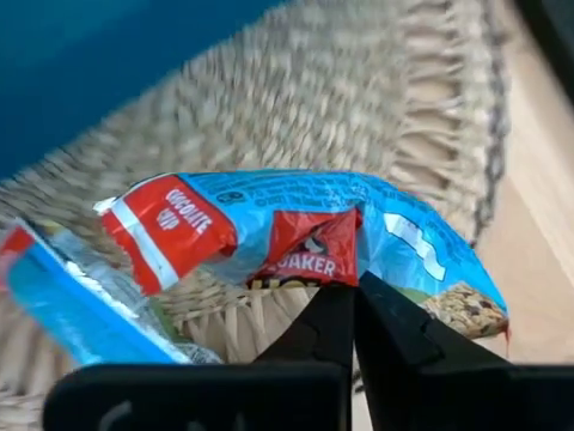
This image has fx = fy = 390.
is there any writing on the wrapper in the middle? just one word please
yes

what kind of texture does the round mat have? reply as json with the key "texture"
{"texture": "woven"}

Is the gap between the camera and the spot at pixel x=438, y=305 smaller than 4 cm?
No.

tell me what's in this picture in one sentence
a black gripper has hold of a blue and red quaker chocolate chip bar above a woven straw-colored mat, with another blue wrapper off to the left and a big blue object in the top left corner.

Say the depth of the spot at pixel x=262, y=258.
Measured from the camera, the spot at pixel x=262, y=258 is 8.8 cm away.

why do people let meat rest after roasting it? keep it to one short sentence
resting helps the meat hold on to its juices when you slice it.

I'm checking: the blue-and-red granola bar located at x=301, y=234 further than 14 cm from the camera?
No.

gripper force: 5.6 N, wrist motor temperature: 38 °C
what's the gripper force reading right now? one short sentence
the gripper force is 5.6 N.

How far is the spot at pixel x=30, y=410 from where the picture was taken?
The spot at pixel x=30, y=410 sits 17.0 cm from the camera.

